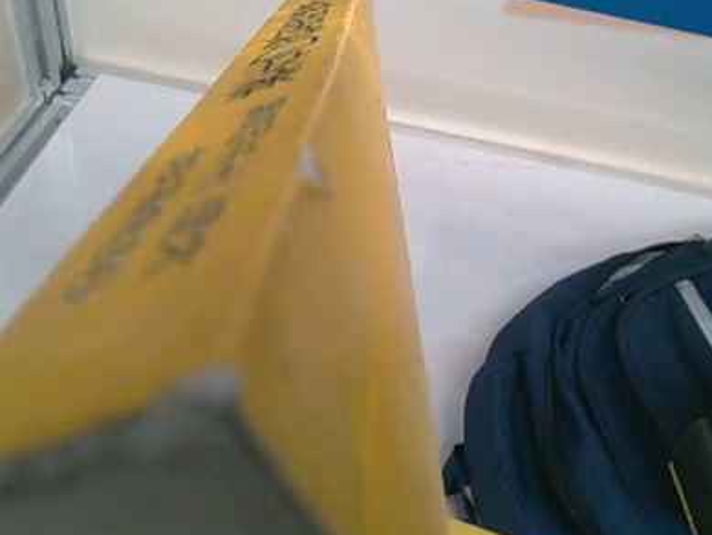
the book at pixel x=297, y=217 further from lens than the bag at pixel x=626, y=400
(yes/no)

No.

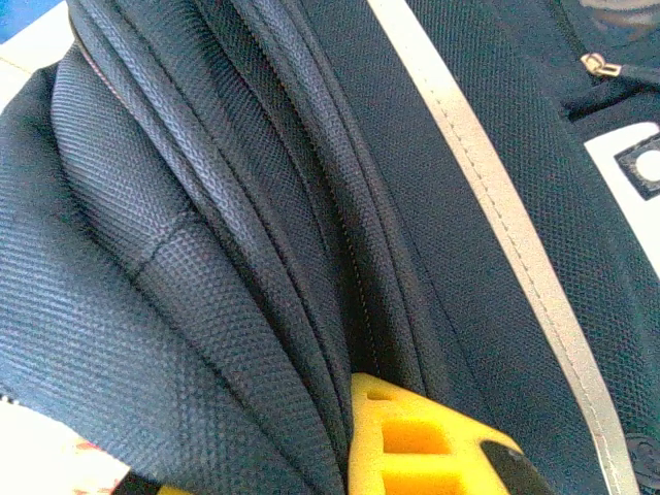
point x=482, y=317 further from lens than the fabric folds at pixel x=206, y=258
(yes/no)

Yes.

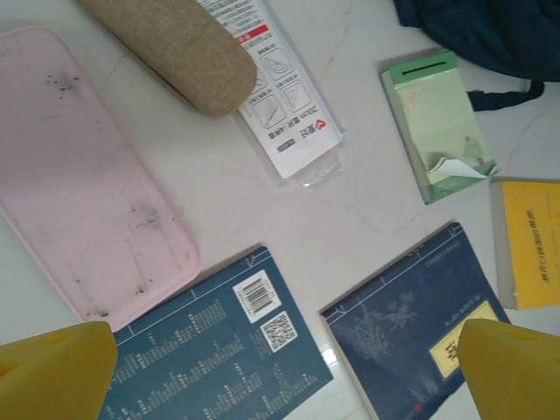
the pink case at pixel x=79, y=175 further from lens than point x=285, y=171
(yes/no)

No.

